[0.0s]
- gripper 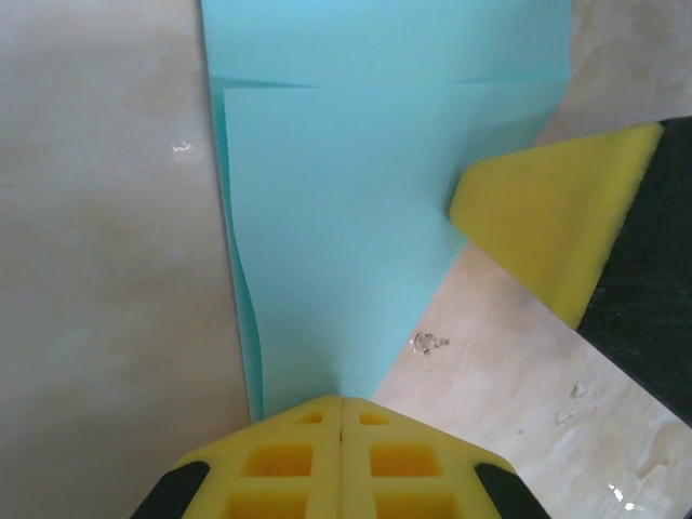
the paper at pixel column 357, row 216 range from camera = 3.5 inches
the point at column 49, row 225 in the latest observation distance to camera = 2.5 inches
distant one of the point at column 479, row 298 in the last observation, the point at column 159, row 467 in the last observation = the point at column 479, row 298 in the last observation
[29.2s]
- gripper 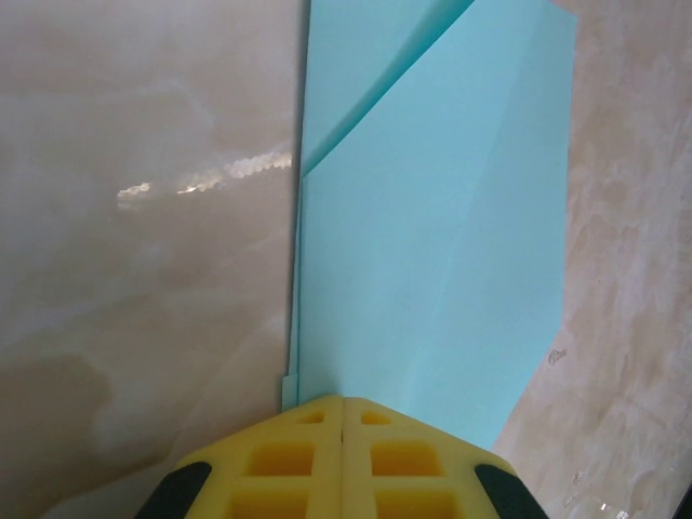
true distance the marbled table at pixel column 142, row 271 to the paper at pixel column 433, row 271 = 2.7 inches
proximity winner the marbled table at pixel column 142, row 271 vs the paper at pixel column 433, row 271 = the marbled table
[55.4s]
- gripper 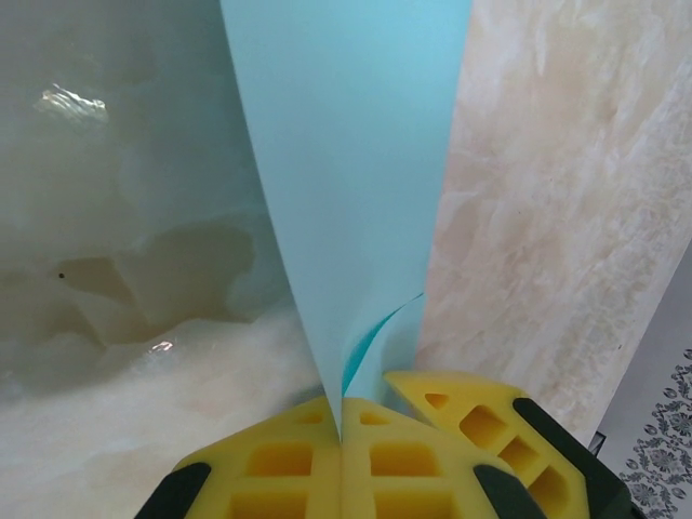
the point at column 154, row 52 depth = 2.9 inches
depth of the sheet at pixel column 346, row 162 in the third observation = 4.2 inches
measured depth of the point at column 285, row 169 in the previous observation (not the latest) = 3.1 inches
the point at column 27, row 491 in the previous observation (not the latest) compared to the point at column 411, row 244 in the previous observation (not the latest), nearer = the point at column 27, row 491 in the previous observation (not the latest)
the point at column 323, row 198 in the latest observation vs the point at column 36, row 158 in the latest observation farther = the point at column 323, row 198 in the latest observation
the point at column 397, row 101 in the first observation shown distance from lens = 3.5 inches
